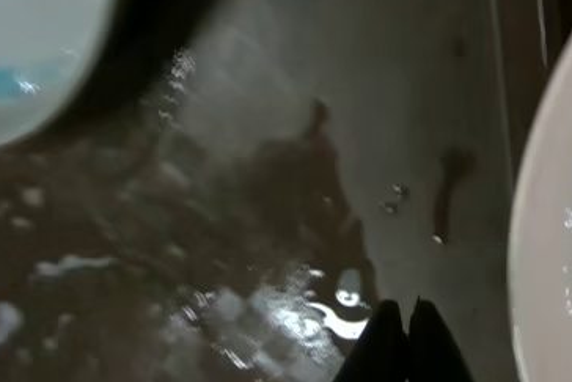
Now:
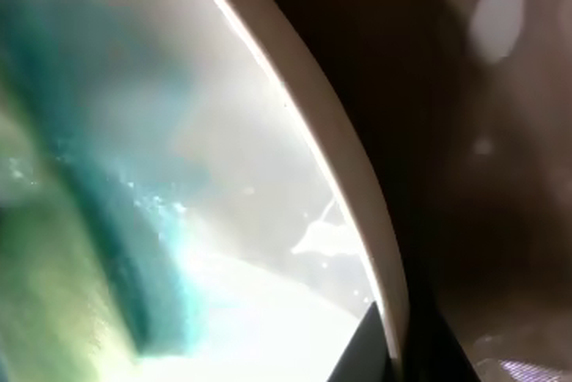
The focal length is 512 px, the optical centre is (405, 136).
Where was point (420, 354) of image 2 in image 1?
on the gripper
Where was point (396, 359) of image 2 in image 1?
on the gripper
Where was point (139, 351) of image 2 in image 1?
out of view
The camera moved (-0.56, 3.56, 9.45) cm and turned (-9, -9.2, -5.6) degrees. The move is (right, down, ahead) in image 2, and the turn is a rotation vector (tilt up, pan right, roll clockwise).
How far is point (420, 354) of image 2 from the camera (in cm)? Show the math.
Match in image 1: it moves with the camera, so can't triangulate
Depth ≈ 7.3 cm
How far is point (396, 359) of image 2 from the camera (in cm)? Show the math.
Match in image 1: it moves with the camera, so can't triangulate
Depth ≈ 7.5 cm
